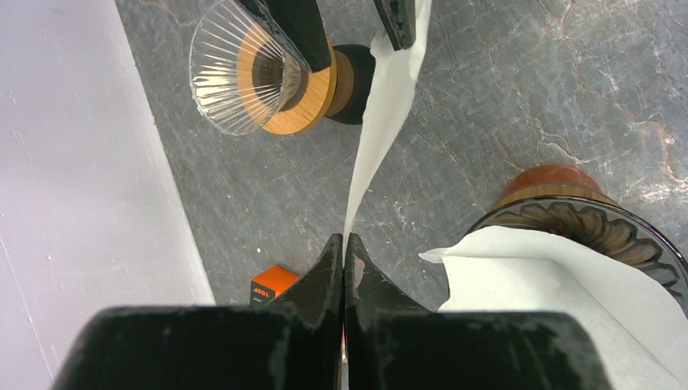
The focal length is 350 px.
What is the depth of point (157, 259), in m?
0.60
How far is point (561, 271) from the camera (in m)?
0.22
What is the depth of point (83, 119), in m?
0.55
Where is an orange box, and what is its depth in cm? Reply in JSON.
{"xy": [273, 280], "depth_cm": 49.9}
